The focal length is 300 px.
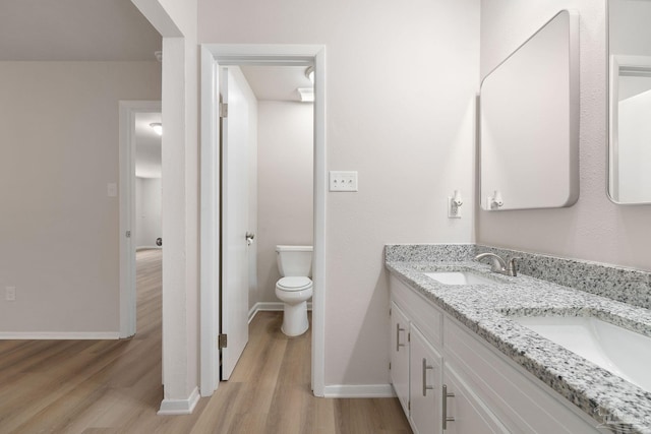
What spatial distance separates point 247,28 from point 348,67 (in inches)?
24.5

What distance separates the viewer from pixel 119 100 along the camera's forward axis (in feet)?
8.48

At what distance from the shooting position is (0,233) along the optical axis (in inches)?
102

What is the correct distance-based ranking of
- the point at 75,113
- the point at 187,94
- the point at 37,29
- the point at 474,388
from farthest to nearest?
the point at 75,113 > the point at 37,29 > the point at 187,94 > the point at 474,388

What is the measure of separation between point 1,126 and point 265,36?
257cm

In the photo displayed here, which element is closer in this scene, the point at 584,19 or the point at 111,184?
the point at 584,19

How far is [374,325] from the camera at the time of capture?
178 centimetres

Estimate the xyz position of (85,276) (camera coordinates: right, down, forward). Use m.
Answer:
(-2.05, 0.51, 2.59)

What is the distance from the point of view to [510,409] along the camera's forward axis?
0.67m

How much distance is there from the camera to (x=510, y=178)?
150 centimetres

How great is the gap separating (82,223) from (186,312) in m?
1.70

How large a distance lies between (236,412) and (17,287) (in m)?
2.43

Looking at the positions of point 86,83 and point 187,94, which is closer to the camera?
point 187,94

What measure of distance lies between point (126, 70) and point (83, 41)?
343mm

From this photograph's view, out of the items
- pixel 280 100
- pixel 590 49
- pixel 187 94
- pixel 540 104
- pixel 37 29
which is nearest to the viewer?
pixel 590 49

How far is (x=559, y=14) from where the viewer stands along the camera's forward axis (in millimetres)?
1192

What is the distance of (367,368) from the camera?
1.77 meters

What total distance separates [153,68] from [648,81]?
3.11 m

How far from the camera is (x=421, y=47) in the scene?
1.76 m

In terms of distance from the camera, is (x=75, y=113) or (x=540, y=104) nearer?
(x=540, y=104)

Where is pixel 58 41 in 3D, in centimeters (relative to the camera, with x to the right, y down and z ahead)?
(-201, -132, 227)

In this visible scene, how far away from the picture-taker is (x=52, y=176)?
2586 millimetres

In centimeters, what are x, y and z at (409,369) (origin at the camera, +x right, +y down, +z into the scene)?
(38, 69, 137)
